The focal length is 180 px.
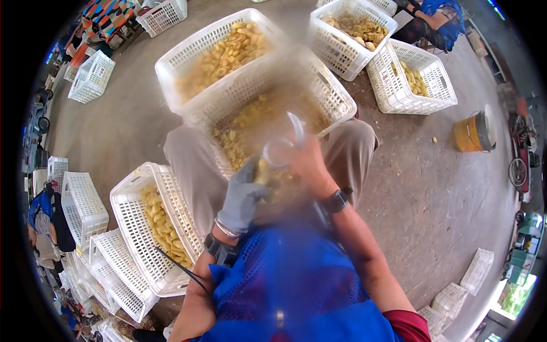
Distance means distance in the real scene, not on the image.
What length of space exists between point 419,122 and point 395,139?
308 mm

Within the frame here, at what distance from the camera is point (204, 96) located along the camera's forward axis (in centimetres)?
50.5

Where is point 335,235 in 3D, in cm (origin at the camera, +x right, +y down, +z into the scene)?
(9.1, 11.4, 31.9)

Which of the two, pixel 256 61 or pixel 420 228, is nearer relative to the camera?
pixel 256 61

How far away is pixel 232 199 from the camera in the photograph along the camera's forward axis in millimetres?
302

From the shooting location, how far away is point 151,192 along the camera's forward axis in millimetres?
669

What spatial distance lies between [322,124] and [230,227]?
0.67 m

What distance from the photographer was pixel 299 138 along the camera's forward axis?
0.986 ft

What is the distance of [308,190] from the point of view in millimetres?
325

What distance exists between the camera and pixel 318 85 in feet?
2.08

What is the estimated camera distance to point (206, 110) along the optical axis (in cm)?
58.6

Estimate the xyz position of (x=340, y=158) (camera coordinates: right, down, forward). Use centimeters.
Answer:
(11.6, -4.0, 38.3)

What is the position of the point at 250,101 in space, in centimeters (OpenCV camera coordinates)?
(-18.0, -35.1, 75.1)

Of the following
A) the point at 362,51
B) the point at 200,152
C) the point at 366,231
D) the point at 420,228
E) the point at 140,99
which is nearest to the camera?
the point at 366,231

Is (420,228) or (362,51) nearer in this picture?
(362,51)

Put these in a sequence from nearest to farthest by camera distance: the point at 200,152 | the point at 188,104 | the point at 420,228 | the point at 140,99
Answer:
the point at 200,152 → the point at 188,104 → the point at 140,99 → the point at 420,228

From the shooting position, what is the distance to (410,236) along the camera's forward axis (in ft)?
2.88

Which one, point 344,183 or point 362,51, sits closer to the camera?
point 344,183

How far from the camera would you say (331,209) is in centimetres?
32.3

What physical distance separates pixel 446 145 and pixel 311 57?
1.27 meters

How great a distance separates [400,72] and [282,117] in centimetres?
62.3

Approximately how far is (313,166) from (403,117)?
94.6cm

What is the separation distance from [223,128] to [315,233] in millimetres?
663
